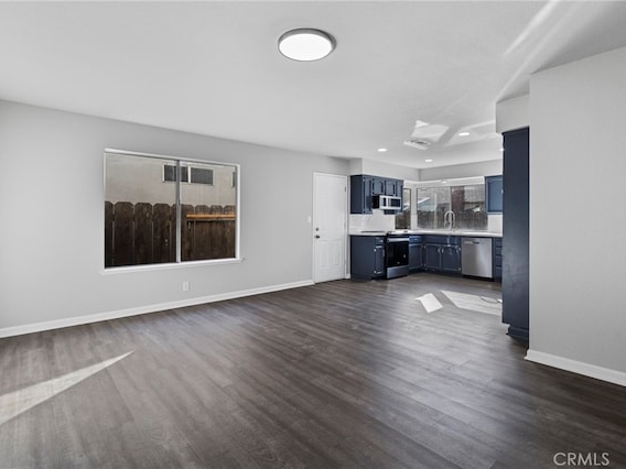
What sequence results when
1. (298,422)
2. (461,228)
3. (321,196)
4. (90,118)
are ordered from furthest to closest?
1. (461,228)
2. (321,196)
3. (90,118)
4. (298,422)

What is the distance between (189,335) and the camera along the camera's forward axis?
142 inches

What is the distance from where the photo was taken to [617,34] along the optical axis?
234 centimetres

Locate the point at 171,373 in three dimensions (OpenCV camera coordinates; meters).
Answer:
(-1.13, 1.11, 2.70)

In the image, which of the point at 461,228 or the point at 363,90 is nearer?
the point at 363,90

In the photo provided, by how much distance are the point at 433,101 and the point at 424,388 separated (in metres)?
2.83

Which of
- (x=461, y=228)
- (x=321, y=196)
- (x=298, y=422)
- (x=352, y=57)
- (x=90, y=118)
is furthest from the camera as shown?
(x=461, y=228)

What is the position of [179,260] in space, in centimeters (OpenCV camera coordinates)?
(-191, 37, 484)

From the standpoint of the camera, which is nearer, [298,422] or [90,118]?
[298,422]

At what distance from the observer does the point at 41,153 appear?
3752 mm

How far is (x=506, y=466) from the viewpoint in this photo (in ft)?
5.46

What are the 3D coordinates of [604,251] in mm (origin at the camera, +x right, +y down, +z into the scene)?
(2219, 130, 2606)

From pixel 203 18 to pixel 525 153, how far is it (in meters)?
3.17

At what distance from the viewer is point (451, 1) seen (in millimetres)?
1983

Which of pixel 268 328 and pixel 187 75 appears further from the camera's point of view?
pixel 268 328

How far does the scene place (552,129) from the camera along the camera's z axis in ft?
9.33

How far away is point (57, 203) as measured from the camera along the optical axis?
12.6 ft

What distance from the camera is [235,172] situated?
541cm

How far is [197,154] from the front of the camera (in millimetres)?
4962

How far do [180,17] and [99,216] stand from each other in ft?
9.51

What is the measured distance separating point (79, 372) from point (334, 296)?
3.51 meters

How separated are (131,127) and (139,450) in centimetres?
387

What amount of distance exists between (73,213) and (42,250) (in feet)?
1.69
